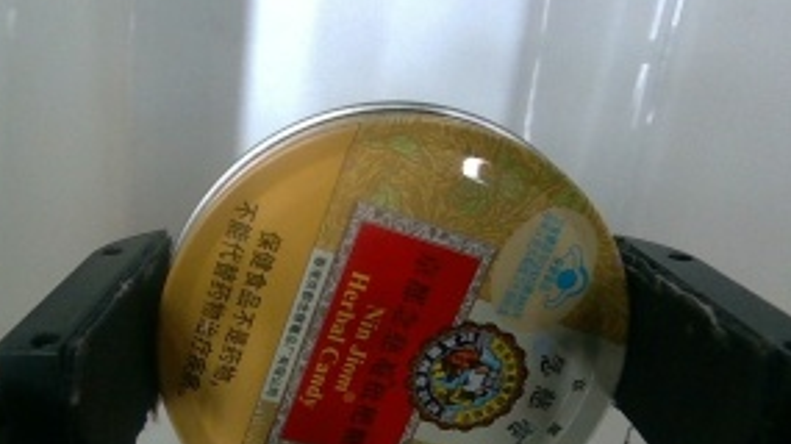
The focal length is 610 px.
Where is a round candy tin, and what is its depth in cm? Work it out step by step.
Location: (395, 298)
Endpoints: (162, 326), (625, 326)
Size in pixels = 625 - 162 = 463 px
Physical size ~ 6.8 cm
Distance from the camera = focal length * physical size / size in pixels = 610 * 6.8 / 463 = 9.0 cm
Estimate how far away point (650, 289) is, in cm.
8.6
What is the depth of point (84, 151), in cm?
18.1
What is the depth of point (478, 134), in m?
0.077
